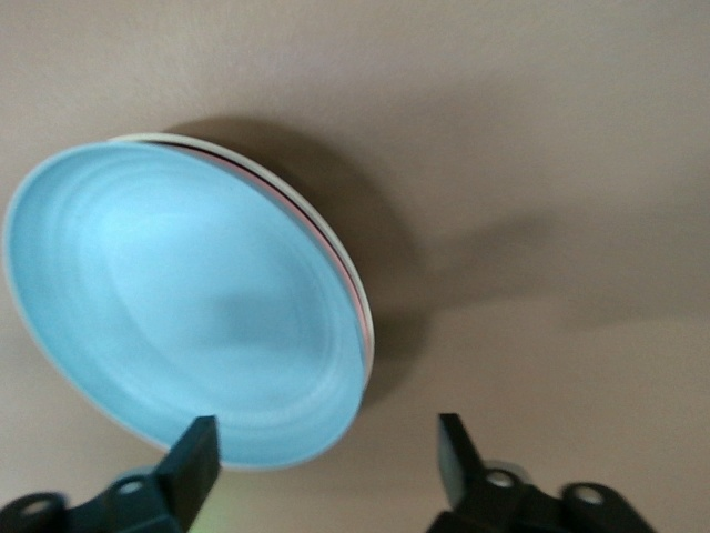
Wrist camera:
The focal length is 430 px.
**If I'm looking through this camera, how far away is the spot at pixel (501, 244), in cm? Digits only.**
20.7

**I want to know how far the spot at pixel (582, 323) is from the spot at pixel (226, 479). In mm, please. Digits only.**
306

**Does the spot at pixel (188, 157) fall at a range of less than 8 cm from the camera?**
No

